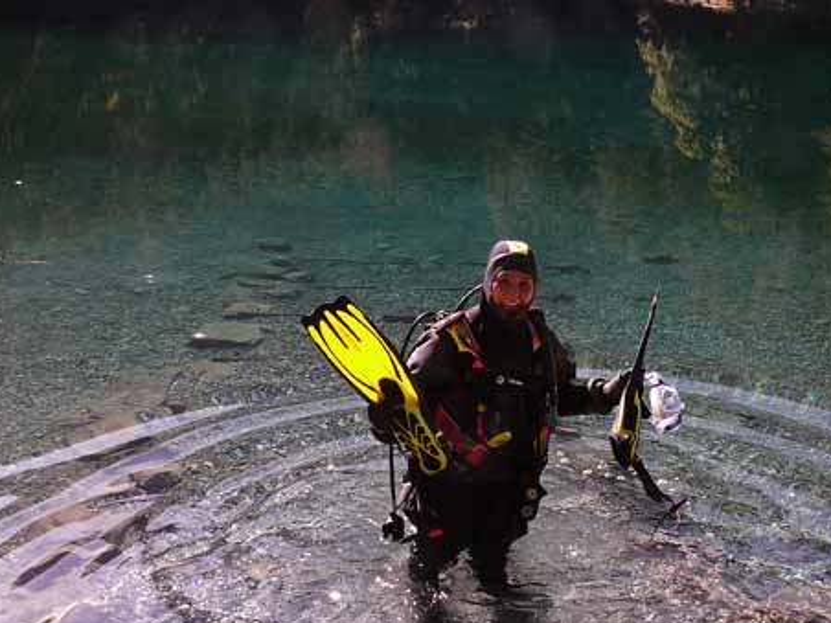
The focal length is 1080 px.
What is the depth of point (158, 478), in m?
7.64
